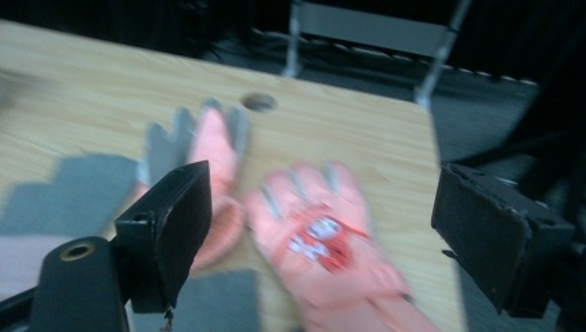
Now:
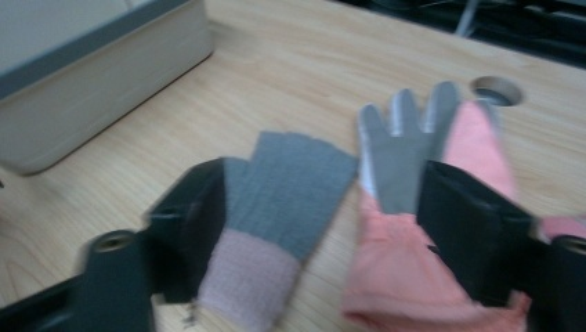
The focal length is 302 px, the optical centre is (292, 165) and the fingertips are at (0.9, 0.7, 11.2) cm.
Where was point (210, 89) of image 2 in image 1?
[9, 132]
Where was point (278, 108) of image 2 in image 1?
[81, 139]
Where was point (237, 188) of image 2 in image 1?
[34, 206]
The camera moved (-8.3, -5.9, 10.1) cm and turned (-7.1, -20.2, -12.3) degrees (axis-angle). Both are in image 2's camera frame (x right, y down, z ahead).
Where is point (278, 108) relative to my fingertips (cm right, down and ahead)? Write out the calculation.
In image 1: (81, 139)
Lens distortion: small
With the camera's turn undone = (81, 139) rotated by (7.1, 20.2, 12.3) degrees = (221, 79)
Disparity in x = 221 - 278 = -57 px
Pixels from centre = 221 - 292 = -71 px
Depth = (focal length · move right - pixels from centre · move ahead) / disparity = (302 · (-8.3) - (-71) · 10.1) / (-57) = (-2506.6 - (-717.1)) / (-57) = -1789.5 / (-57) = 31.4 cm
Right of the camera = (x - centre x) · depth / focal length = (278 - 292) · 31.4 / 302 = -1.5 cm
Down from the camera = (y - centre y) · depth / focal length = (108 - 165) · 31.4 / 302 = -5.9 cm
From the fingertips = (right, down, depth) - fingertips = (-1.5, -5.9, 31.4) - (0.9, 0.7, 11.2) = (-2.4, -6.6, 20.2) cm
If I closed now, would that point be between the fingertips? no
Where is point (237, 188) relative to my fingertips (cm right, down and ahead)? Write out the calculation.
In image 1: (34, 206)
Lens distortion: small
With the camera's turn undone = (34, 206) rotated by (7.1, 20.2, 12.3) degrees = (181, 129)
Disparity in y = 129 - 188 = -59 px
Pixels from centre = 129 - 165 = -36 px
Depth = (focal length · move down - pixels from centre · move ahead) / disparity = (302 · (-5.9) - (-36) · 10.1) / (-59) = (-1781.8 - (-363.6)) / (-59) = -1418.2 / (-59) = 24.0 cm
Right of the camera = (x - centre x) · depth / focal length = (237 - 292) · 24.0 / 302 = -4.4 cm
Down from the camera = (y - centre y) · depth / focal length = (188 - 165) · 24.0 / 302 = 1.8 cm
From the fingertips = (right, down, depth) - fingertips = (-4.4, 1.8, 24.0) - (0.9, 0.7, 11.2) = (-5.3, 1.1, 12.8) cm
If I closed now, would that point be between the fingertips? no
